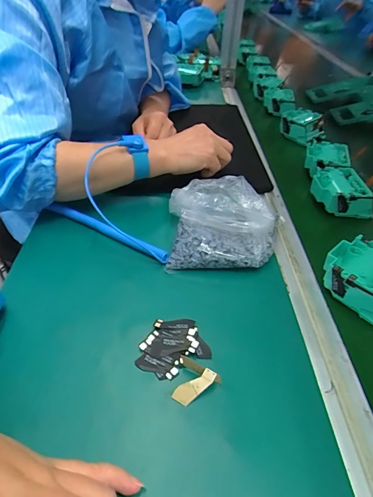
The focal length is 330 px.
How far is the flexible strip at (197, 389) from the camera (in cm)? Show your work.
Edge pixels: (176, 401), (213, 371)
True span ≈ 3.8 cm
Apparent span = sqrt((213 - 176)^2 + (401 - 371)^2) = 48 px
Depth = focal length * true span / apparent span = 330 * 3.8 / 48 = 26.1 cm
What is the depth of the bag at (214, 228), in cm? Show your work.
Edge pixels: (169, 211), (273, 211)
True span ≈ 12.8 cm
Apparent span = 273 - 169 = 104 px
Depth = focal length * true span / apparent span = 330 * 12.8 / 104 = 40.6 cm
